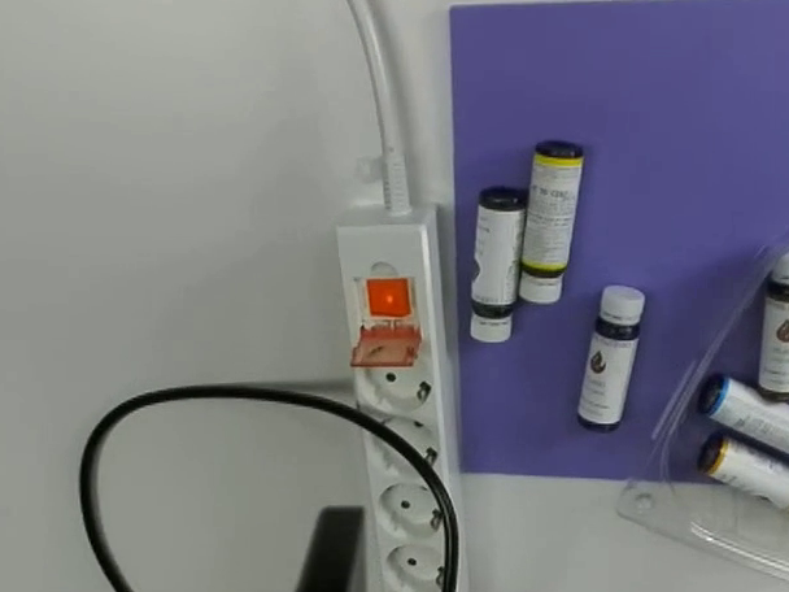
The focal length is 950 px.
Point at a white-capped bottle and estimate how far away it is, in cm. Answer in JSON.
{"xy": [609, 360], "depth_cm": 50.2}
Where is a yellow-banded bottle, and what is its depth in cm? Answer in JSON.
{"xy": [550, 221], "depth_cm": 47.2}
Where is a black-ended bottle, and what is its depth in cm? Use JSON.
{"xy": [497, 259], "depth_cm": 48.5}
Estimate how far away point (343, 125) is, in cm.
48.7
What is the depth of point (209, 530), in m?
0.630
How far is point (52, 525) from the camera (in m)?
0.648
